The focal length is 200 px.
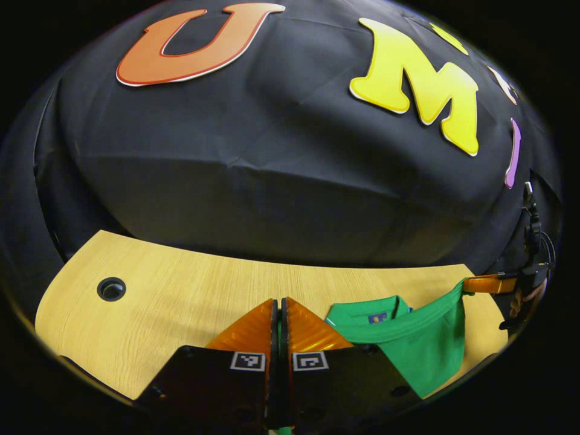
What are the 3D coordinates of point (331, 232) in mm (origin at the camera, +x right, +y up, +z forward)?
(77, -30, 345)

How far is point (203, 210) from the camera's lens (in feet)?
0.986

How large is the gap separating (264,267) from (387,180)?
278 millimetres

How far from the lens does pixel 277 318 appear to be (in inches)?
4.22

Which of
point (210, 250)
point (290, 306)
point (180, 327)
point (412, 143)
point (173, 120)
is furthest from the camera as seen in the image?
point (210, 250)

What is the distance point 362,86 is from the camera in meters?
0.226

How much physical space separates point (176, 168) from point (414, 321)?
1.615 ft

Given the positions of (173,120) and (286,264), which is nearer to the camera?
(173,120)

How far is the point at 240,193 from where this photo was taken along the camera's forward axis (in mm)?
293

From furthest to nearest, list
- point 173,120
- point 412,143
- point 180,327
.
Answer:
point 412,143
point 173,120
point 180,327

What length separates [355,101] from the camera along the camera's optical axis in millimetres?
239

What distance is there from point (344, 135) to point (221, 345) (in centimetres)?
31.3

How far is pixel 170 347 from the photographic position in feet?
0.494

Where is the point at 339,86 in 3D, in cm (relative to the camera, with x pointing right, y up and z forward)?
(8.0, 23.3, 22.7)

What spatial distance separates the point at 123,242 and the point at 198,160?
249 mm

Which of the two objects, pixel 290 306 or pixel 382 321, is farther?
pixel 382 321

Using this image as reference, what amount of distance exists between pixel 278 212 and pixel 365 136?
202mm

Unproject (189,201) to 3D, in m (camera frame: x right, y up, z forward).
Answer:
(-0.167, 0.031, 0.289)

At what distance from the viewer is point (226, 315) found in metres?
0.225

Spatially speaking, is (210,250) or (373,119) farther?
(210,250)

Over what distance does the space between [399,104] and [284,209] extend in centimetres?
29.5

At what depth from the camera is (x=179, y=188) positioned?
0.906ft

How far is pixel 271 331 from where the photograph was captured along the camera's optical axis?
90 mm
